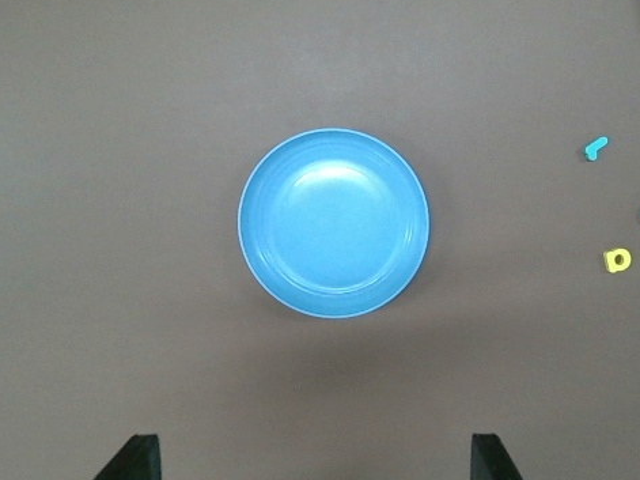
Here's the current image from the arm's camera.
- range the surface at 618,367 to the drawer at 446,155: not visible
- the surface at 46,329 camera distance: 603 mm
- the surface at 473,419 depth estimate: 580 mm
